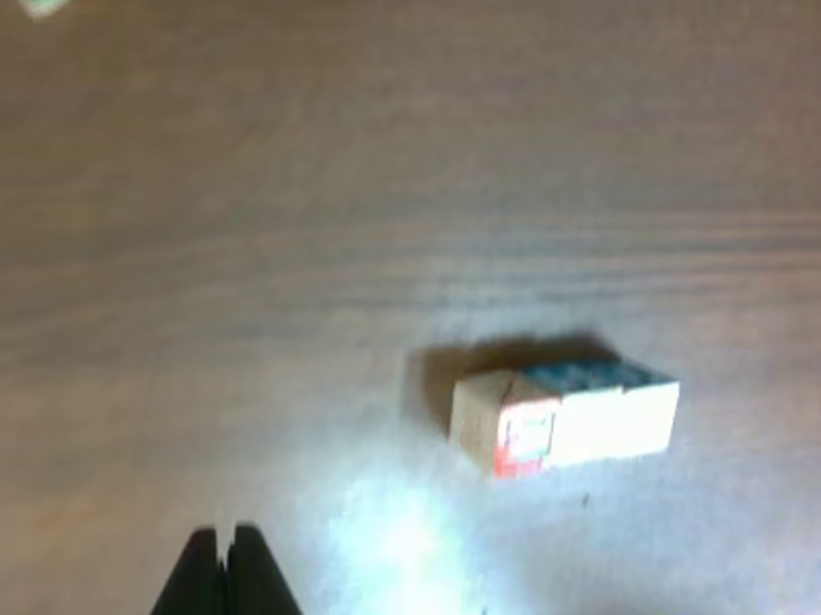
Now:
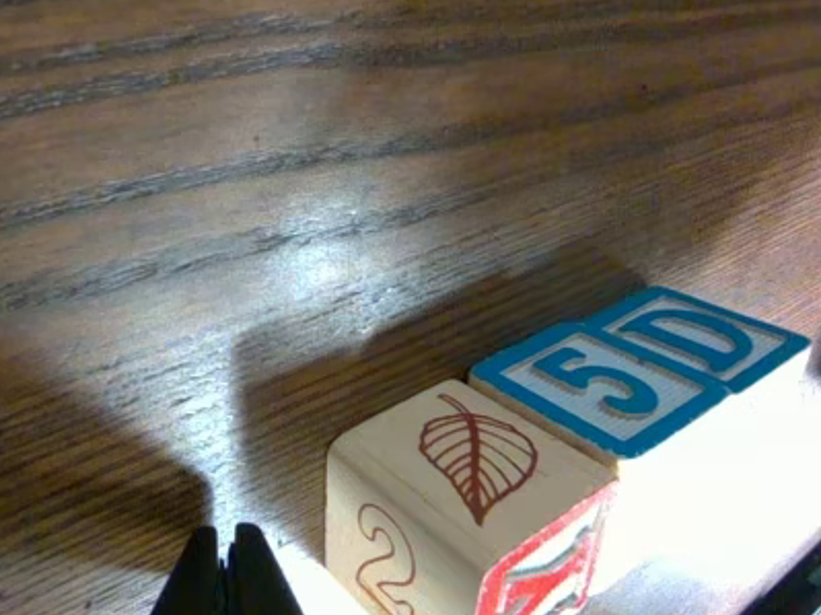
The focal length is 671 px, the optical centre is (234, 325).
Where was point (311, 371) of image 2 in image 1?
[456, 351]
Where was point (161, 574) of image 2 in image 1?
[395, 410]
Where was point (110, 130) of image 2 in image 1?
[411, 268]
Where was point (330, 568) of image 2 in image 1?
[454, 435]
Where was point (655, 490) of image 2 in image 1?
[582, 419]
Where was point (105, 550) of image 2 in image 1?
[382, 392]
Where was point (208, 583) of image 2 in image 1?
on the gripper
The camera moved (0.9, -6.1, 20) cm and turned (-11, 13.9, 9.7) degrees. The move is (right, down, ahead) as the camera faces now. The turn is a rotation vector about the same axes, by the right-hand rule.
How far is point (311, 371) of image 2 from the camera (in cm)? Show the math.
Match in image 1: (456, 351)
Lens distortion: small
With the camera's turn undone = (456, 351) rotated by (11, -13.9, -9.7) degrees = (278, 200)
Parallax in y = 200 - 371 = -171 px
Pixels from centre = 200 - 325 = -125 px
Depth = (focal length · move down - pixels from centre · move ahead) / parallax = (671 · (-6.1) - (-125) · 20) / (-171) = (-4093.1 - (-2500)) / (-171) = -1593.1 / (-171) = 9.3 cm
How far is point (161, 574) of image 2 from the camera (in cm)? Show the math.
Match in image 1: (395, 410)
Lens distortion: small
With the camera's turn undone = (395, 410) rotated by (11, -13.9, -9.7) degrees = (230, 266)
Parallax in y = 266 - 574 = -308 px
Pixels from centre = 266 - 325 = -59 px
Depth = (focal length · move down - pixels from centre · move ahead) / parallax = (671 · (-6.1) - (-59) · 20) / (-308) = (-4093.1 - (-1180)) / (-308) = -2913.1 / (-308) = 9.5 cm
